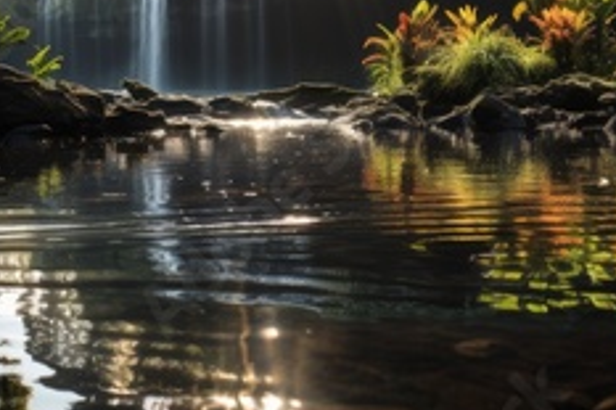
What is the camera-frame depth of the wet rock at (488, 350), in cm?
236.3
